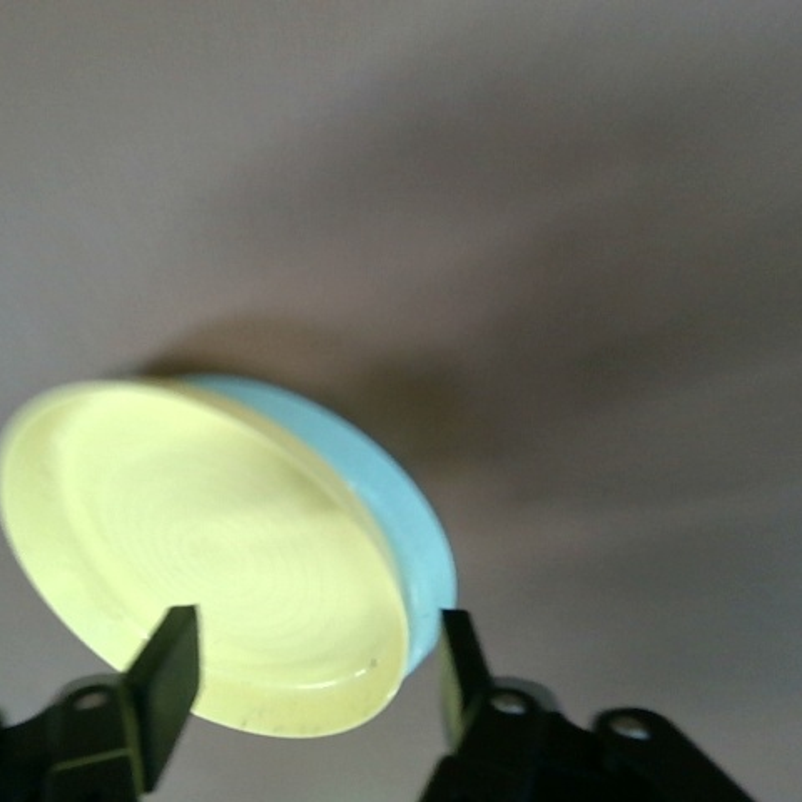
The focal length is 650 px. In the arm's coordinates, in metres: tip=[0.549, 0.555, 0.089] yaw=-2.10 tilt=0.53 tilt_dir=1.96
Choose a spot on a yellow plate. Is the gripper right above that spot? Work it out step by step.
Yellow plate: pixel (147, 500)
Going straight down, the gripper lands at: (418, 441)
Error right in the picture: about -0.113 m
Error up in the picture: about -0.042 m
Picture right, in the arm's axes = (cos(yaw), sin(yaw)) = (cos(-2.10), sin(-2.10)) = (-0.505, -0.863)
Picture up, in the arm's axes = (-sin(yaw), cos(yaw)) = (0.863, -0.505)
Move = error right * picture right + error up * picture up = -0.113 * (-0.505, -0.863) + (-0.042) * (0.863, -0.505) = (0.021, 0.119) m
Goal = tip + move = (0.549, 0.555) + (0.021, 0.119) = (0.570, 0.674) m
Distance to move = sqrt(0.021^2 + 0.119^2) = 0.121 m
Lined up (within 0.02 m)? 0.121 >= 0.02, so no
